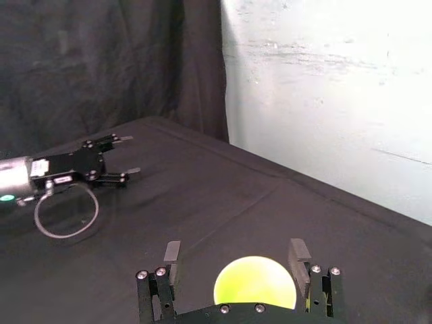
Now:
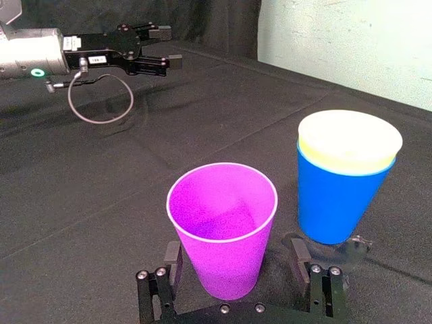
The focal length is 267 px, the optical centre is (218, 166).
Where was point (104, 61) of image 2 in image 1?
[70, 179]
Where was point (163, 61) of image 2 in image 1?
[122, 177]
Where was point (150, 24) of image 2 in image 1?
[113, 136]
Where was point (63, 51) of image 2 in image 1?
[30, 178]
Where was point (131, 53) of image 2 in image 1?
[93, 173]
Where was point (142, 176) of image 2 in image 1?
[101, 295]
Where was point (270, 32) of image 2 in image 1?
[239, 102]
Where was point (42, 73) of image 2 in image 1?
[11, 198]
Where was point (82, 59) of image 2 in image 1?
[48, 181]
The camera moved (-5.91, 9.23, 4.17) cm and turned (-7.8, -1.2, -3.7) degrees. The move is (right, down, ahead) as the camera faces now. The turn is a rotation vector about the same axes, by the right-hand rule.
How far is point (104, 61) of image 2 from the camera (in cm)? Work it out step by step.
In image 1: (70, 179)
Lens distortion: small
With the camera's turn undone = (70, 179) rotated by (7.8, 1.2, 3.7) degrees = (77, 133)
Shift in y = 133 - 61 = 72 px
Pixels from centre = 133 - 166 = -33 px
Depth = (focal length * move down - pixels from centre * move ahead) / shift = (267 * 9.23 - (-33) * 4.17) / 72 = (2464.41 - (-137.61)) / 72 = 2602.02 / 72 = 36.1 cm
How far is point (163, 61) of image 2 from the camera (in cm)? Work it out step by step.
In image 1: (122, 177)
Lens distortion: small
With the camera's turn undone = (122, 177) rotated by (7.8, 1.2, 3.7) degrees = (128, 135)
Shift in y = 135 - 61 = 74 px
Pixels from centre = 135 - 166 = -31 px
Depth = (focal length * move down - pixels from centre * move ahead) / shift = (267 * 9.23 - (-31) * 4.17) / 74 = (2464.41 - (-129.27)) / 74 = 2593.68 / 74 = 35.0 cm
